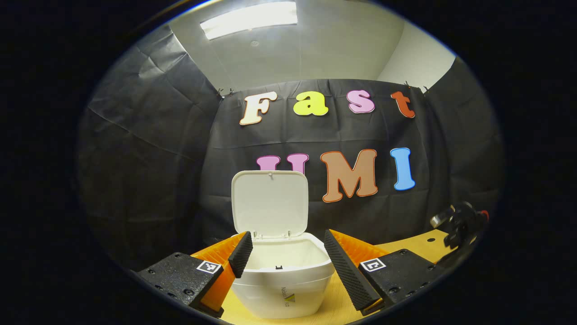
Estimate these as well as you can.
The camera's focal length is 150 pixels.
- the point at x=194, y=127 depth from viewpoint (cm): 72
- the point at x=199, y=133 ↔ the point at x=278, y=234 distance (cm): 84
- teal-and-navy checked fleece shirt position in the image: Not visible
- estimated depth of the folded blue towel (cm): Not visible
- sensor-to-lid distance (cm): 32
